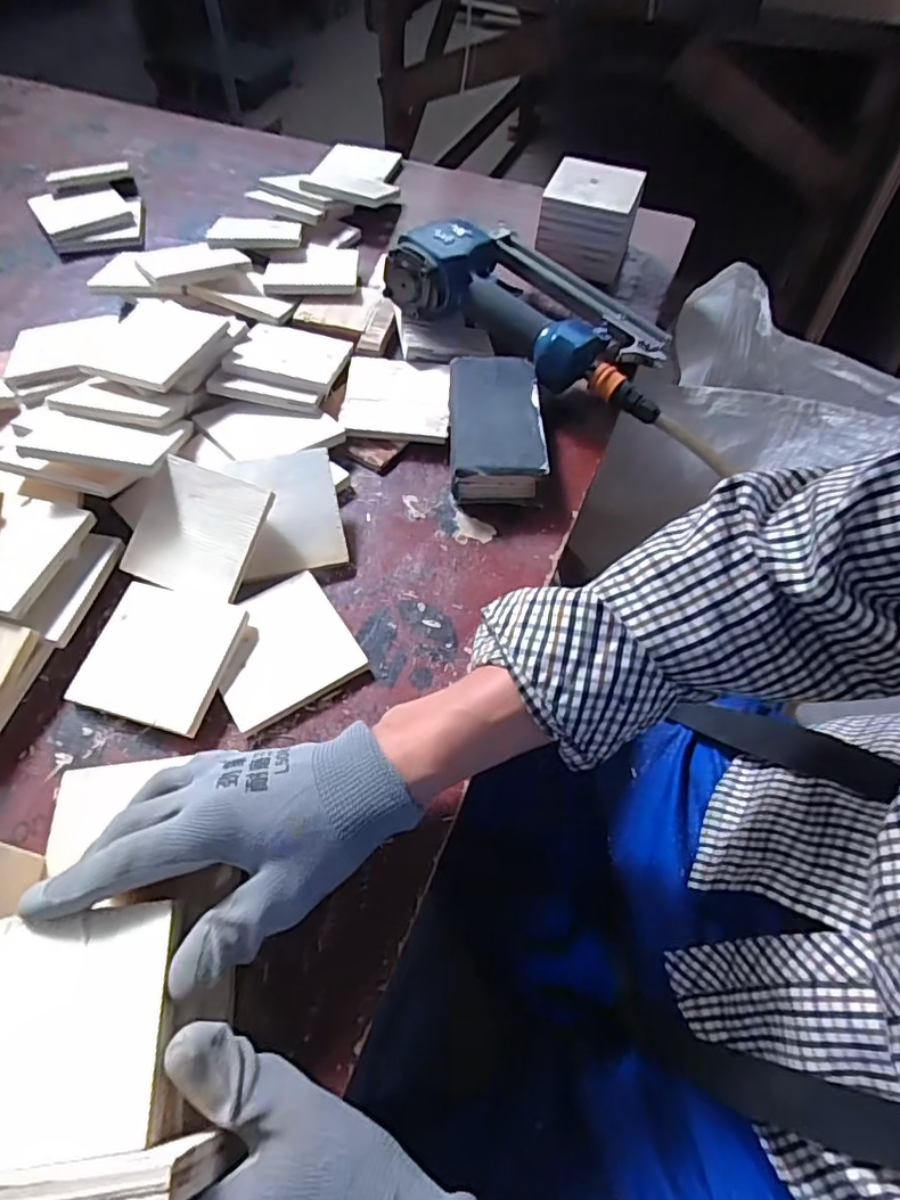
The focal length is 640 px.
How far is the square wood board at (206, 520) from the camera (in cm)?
45.6
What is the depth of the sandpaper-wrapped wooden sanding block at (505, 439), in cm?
53.6
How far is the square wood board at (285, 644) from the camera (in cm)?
43.2
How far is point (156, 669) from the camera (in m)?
0.417
